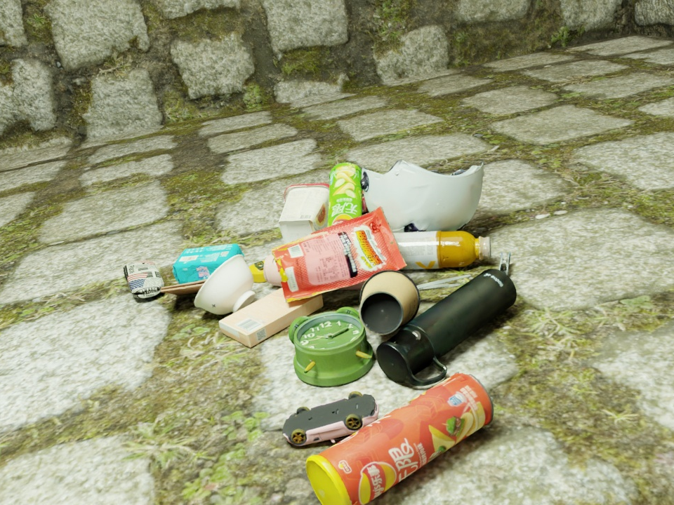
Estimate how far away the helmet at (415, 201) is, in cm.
124.9
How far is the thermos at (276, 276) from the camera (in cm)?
115.3
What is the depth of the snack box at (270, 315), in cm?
106.8
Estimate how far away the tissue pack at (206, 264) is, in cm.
126.6
